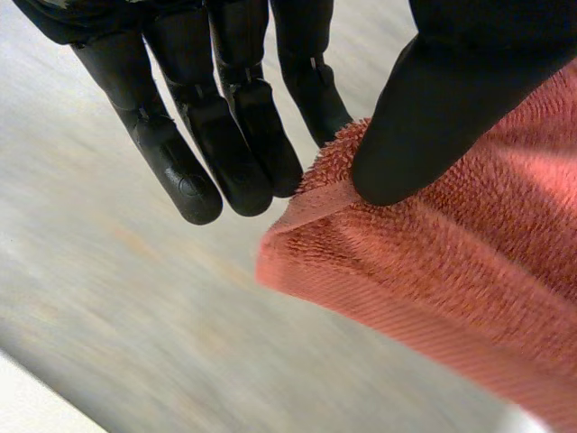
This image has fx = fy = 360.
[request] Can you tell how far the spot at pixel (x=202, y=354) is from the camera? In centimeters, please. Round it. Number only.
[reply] 49
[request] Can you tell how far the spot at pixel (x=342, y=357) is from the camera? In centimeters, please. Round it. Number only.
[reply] 49
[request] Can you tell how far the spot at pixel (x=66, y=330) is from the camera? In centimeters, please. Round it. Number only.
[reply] 49
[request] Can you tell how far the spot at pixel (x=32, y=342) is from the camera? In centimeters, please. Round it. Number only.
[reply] 49
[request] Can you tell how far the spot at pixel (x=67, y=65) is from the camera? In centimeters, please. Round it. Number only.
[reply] 53
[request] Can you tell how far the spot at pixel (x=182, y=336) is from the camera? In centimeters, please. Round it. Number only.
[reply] 50
